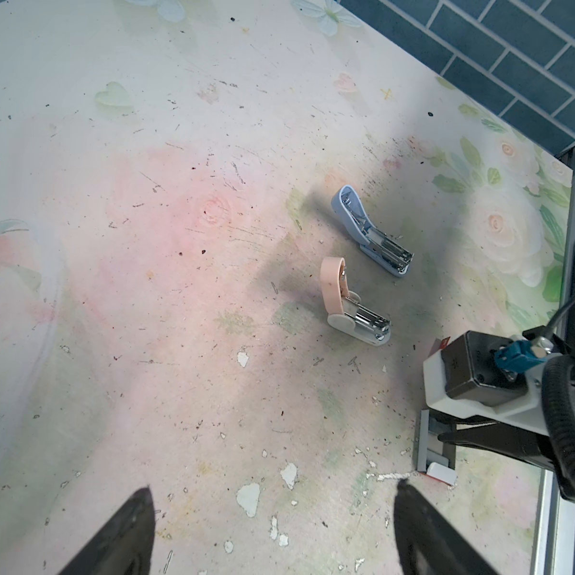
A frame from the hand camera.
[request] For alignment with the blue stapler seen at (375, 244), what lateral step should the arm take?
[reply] 11.2 cm to the right.
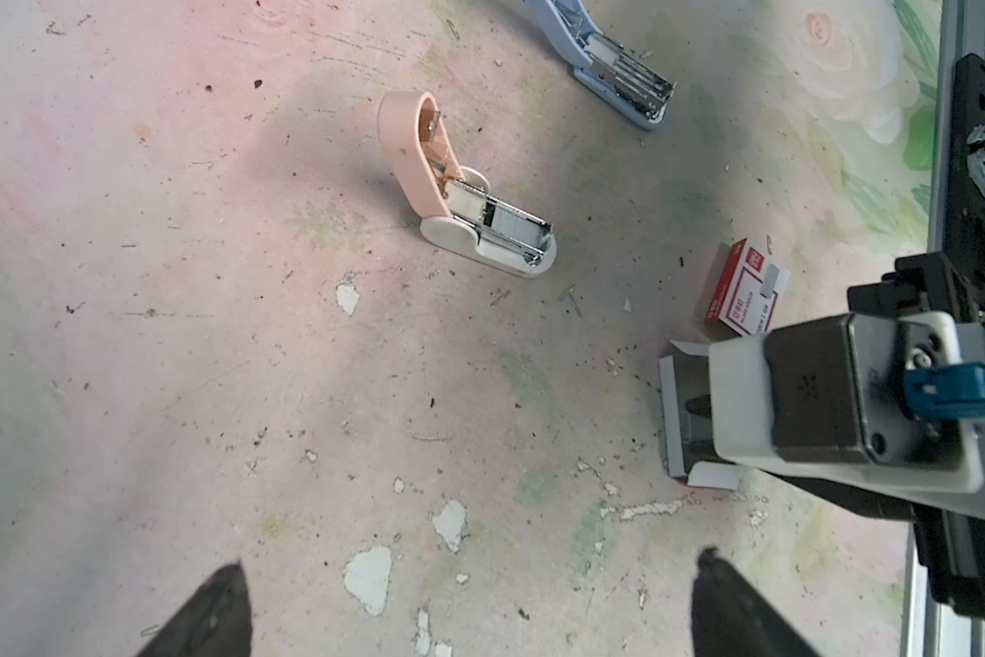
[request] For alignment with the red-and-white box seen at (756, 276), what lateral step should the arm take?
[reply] 15.4 cm to the right.
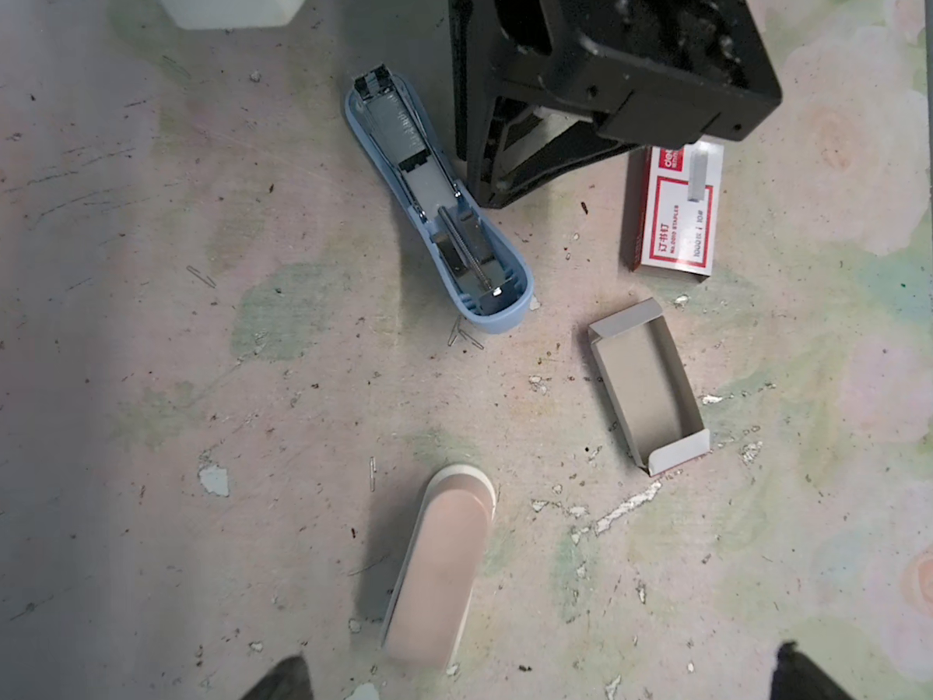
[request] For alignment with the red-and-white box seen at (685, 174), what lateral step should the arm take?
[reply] 6.2 cm to the right.
